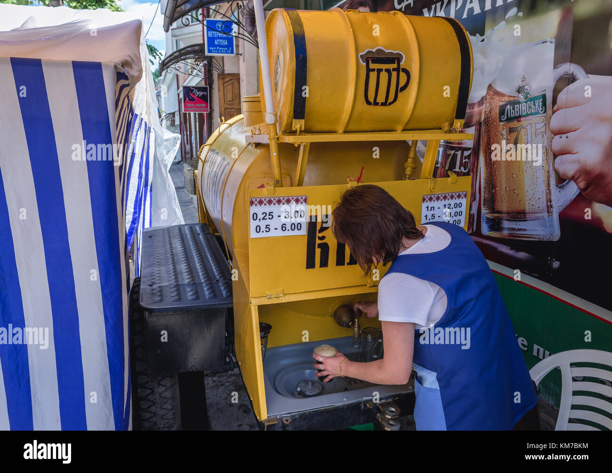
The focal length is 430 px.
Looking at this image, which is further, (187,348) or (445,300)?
(187,348)

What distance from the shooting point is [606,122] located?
9.18 ft

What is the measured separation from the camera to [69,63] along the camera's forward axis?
2051mm

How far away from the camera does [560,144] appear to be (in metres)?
3.13

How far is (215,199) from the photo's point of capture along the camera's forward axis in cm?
375

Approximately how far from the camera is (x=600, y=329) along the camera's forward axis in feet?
9.60

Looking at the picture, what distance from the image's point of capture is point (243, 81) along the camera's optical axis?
11430 mm

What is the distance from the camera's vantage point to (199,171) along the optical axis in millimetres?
5125

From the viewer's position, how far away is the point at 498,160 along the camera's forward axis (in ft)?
12.4

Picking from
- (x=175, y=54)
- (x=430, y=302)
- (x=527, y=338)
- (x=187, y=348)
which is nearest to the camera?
(x=430, y=302)

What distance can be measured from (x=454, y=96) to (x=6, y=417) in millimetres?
2943

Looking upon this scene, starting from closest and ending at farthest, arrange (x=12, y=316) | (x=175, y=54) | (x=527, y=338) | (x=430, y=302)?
(x=430, y=302) → (x=12, y=316) → (x=527, y=338) → (x=175, y=54)

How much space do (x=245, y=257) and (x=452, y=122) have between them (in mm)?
1479

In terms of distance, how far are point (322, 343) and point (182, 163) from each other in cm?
2706

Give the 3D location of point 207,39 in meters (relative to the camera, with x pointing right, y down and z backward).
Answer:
(-2.51, -5.04, -10.97)

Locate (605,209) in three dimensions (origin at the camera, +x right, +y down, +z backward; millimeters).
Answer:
(2002, -179, -2869)

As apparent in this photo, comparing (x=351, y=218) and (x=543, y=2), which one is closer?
(x=351, y=218)

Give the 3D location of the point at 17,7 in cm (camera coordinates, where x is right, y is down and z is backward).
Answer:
(-290, -231, -432)

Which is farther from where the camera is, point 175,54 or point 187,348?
point 175,54

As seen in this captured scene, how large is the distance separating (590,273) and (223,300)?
8.25 feet

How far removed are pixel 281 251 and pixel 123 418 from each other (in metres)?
1.32

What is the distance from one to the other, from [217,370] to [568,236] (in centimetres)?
268

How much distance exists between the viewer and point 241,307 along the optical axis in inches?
99.9
